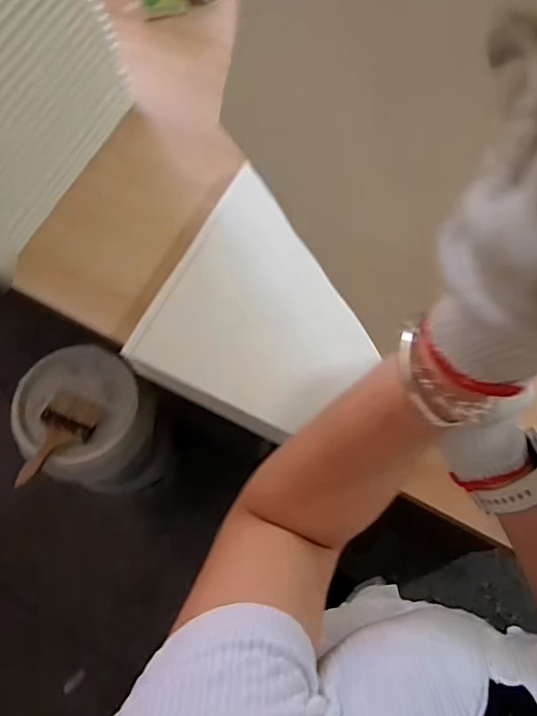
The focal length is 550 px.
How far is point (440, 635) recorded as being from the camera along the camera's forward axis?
1.004 ft

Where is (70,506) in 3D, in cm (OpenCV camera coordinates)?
(-51.0, 38.5, 139.8)

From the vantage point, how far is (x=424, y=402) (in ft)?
0.915

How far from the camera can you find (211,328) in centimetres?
68.0

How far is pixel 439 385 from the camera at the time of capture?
0.274m

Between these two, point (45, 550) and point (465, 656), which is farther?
point (45, 550)

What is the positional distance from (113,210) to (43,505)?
88.4 centimetres

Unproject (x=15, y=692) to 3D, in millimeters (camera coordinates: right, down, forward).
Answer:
(-621, 821, 1312)

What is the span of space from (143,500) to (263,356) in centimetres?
85.8

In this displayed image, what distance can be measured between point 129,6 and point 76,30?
0.267m

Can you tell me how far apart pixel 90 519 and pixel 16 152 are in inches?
36.94

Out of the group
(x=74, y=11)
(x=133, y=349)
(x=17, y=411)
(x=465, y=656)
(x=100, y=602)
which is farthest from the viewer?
(x=100, y=602)

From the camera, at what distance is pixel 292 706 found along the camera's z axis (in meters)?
0.232

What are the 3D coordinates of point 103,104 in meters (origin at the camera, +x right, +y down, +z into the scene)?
(-0.249, -0.380, 0.845)

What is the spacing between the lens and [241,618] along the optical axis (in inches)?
10.59

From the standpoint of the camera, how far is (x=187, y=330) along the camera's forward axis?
673 millimetres

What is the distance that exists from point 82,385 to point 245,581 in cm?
88.3

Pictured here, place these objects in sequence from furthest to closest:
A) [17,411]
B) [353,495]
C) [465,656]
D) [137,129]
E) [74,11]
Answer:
[17,411] > [137,129] > [74,11] > [353,495] > [465,656]

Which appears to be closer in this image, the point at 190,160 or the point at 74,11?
the point at 74,11

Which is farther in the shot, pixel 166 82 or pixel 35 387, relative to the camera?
pixel 35 387

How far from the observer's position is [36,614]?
137.1cm

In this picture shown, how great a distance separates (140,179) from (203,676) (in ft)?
2.677

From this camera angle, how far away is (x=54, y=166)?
0.823m
